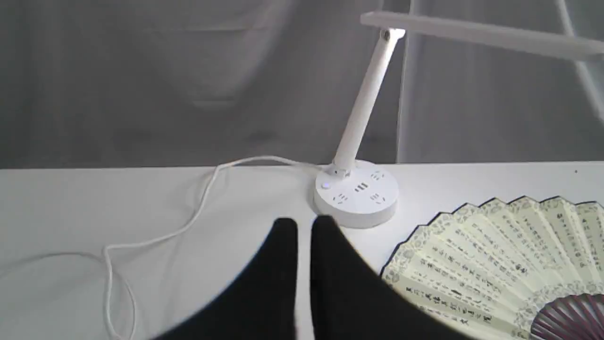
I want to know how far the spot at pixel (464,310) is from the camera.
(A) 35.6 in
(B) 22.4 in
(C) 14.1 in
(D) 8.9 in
B
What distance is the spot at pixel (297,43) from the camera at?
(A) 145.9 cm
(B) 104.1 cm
A
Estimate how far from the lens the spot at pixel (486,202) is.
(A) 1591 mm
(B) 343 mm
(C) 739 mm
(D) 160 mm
C
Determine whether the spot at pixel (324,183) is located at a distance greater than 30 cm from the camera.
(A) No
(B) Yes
B
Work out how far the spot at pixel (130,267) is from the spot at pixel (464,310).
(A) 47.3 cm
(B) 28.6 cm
A
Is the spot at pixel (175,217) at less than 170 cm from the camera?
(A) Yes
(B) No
A
